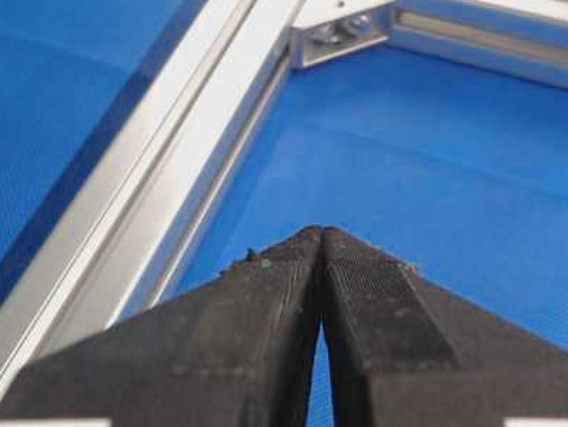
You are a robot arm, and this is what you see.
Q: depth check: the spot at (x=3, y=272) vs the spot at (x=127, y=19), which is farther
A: spot at (x=127, y=19)
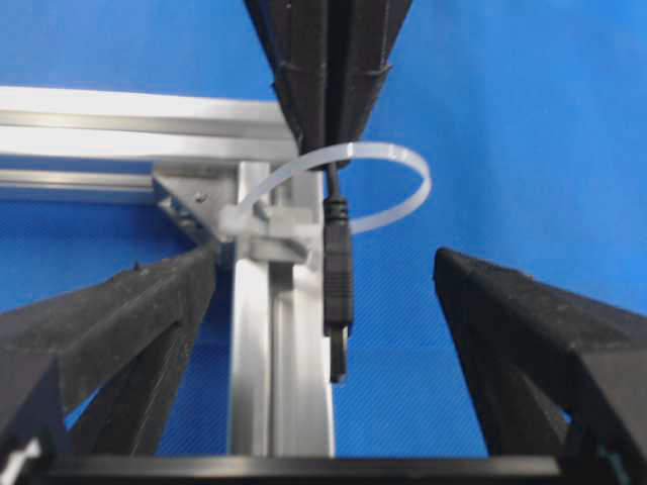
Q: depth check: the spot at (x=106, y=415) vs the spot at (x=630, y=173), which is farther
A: spot at (x=630, y=173)
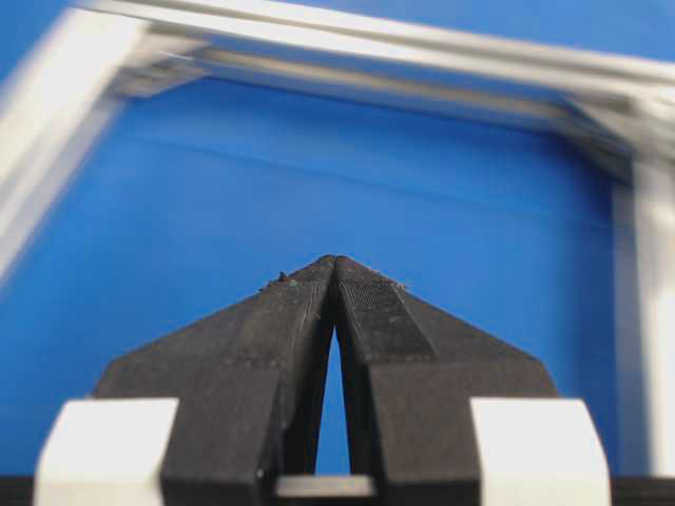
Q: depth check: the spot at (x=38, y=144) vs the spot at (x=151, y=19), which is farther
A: spot at (x=151, y=19)
